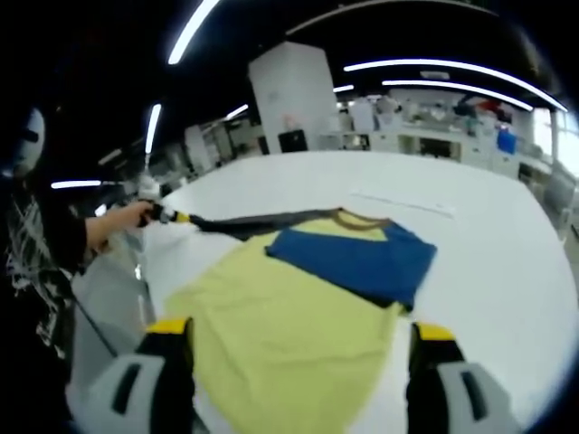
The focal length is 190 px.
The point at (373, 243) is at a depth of 32.8cm.
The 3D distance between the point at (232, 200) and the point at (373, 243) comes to 59.1cm.
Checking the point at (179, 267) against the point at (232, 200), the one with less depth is the point at (179, 267).
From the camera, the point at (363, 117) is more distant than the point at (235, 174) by 80.4cm.
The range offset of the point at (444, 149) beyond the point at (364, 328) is 196.5cm.
